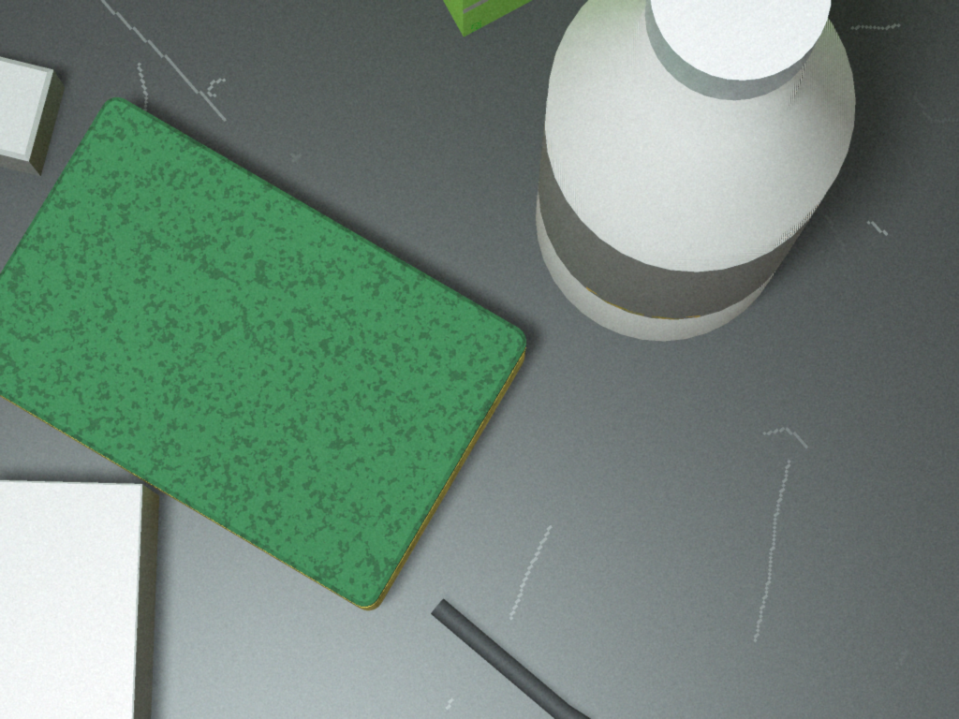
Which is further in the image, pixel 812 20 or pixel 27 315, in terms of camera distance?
pixel 27 315

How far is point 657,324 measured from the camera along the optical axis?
715mm

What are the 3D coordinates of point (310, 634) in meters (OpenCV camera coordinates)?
(-0.040, 0.065, 0.737)

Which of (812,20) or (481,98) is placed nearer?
(812,20)

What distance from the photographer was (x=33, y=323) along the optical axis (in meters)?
0.714

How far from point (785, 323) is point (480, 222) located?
3.00 inches

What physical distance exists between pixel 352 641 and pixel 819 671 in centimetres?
11.0

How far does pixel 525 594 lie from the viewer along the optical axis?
738 mm

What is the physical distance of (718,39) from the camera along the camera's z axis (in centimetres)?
51.8

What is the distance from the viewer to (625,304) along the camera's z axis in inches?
27.40

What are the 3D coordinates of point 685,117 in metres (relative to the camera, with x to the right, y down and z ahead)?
(0.036, -0.043, 0.556)

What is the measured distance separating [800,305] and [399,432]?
10.5 centimetres

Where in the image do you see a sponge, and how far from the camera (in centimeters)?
(247, 353), 71.3 centimeters

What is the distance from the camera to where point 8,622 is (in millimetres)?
699

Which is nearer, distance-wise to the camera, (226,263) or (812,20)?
(812,20)

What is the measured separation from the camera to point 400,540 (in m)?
0.708

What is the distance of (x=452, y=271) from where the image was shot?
747 millimetres

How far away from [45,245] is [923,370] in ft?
0.684
